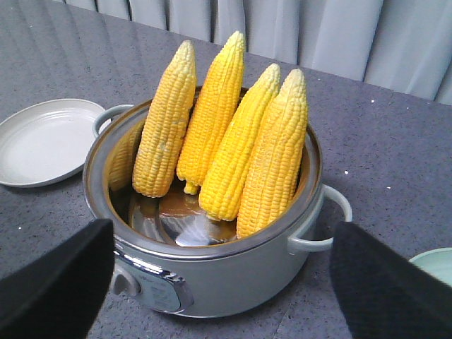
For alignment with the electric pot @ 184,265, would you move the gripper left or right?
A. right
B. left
B. left

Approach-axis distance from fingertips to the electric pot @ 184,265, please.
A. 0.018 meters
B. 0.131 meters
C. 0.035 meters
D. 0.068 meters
B. 0.131 meters

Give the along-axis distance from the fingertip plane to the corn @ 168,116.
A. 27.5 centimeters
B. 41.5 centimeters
A. 27.5 centimeters

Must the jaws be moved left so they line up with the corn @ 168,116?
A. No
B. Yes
B. Yes

